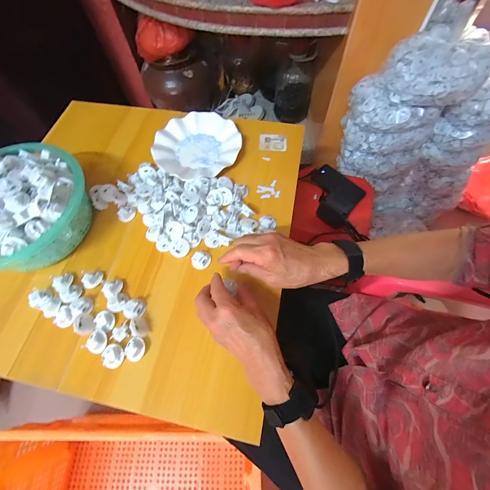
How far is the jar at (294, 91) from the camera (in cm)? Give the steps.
Endpoints: (298, 60), (288, 122)
Real span ≈ 28.3 cm
Span in pixels = √((298 − 288)² + (122 − 60)²) = 63 px
Focal length ≈ 250 px
Depth = focal length × real span / span in pixels = 250 × 28.3 / 63 = 112.3 cm
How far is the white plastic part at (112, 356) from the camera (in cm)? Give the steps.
Endpoints: (112, 343), (112, 369)
Real span ≈ 3.8 cm
Span in pixels = 369 − 343 = 26 px
Depth = focal length × real span / span in pixels = 250 × 3.8 / 26 = 36.5 cm
